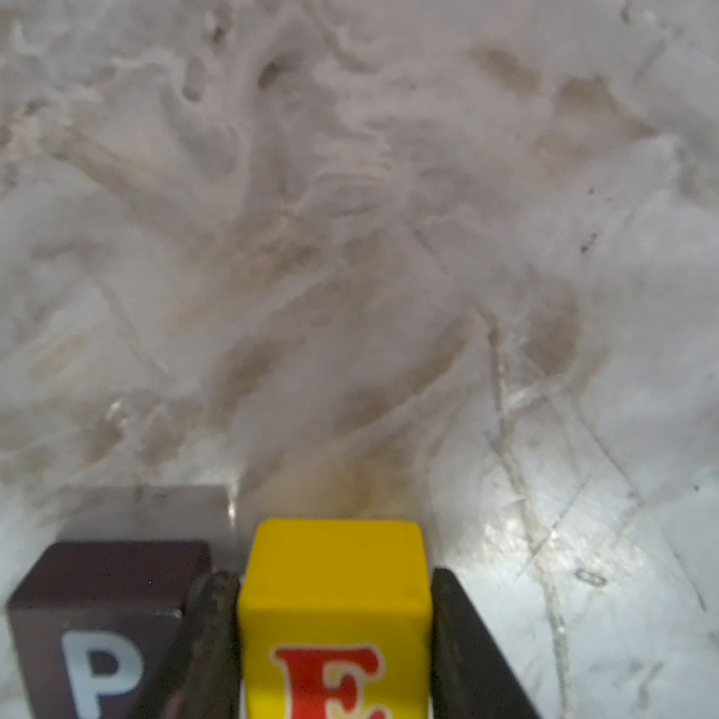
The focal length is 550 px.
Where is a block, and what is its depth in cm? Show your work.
Pixel: (334, 596)
Edges: (241, 638), (430, 638)
Apparent size = 430 - 241 = 189 px
True size ~ 2.8 cm
Distance = focal length * true size / apparent size = 550 * 2.8 / 189 = 8.1 cm
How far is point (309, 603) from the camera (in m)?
0.081
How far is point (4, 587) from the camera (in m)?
0.106
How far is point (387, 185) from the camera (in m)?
0.084
